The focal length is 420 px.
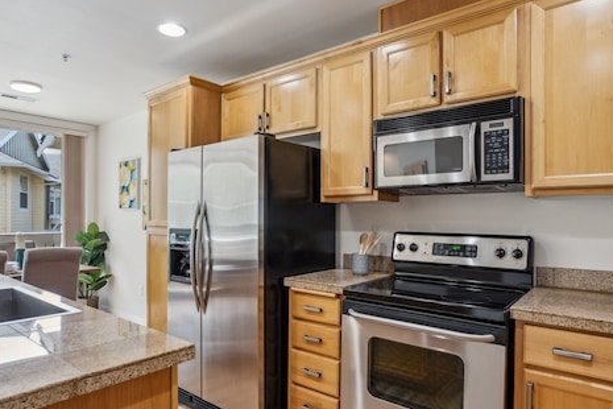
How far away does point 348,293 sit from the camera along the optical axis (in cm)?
210

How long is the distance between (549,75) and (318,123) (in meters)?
1.22

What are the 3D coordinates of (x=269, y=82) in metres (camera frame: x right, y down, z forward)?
(-0.25, -0.81, 2.86)

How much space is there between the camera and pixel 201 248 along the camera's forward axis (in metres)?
2.58

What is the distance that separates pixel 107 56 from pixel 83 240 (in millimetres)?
2776

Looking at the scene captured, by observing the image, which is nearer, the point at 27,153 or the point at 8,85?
the point at 8,85

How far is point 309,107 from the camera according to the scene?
2.66 metres

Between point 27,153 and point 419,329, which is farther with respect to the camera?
point 27,153

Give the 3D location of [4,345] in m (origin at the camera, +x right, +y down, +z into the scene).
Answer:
(-0.79, 0.37, 1.06)

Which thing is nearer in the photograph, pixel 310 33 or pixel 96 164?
pixel 310 33

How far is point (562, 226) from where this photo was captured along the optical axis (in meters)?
2.13

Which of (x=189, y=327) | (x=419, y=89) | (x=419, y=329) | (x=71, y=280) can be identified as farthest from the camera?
(x=71, y=280)

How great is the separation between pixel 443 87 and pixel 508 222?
0.79 metres

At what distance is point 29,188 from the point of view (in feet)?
16.8

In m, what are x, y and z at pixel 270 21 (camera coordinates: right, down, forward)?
(-0.22, -1.10, 2.61)

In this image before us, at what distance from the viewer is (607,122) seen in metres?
1.75

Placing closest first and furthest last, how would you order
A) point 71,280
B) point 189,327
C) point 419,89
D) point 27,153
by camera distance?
point 419,89, point 189,327, point 71,280, point 27,153

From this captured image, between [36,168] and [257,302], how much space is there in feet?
14.4

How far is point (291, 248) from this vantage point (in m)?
2.50

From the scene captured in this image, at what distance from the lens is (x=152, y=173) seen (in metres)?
3.25

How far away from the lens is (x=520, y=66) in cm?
194

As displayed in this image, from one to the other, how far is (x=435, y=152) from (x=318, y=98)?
853mm

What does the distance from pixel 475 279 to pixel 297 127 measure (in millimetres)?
1375
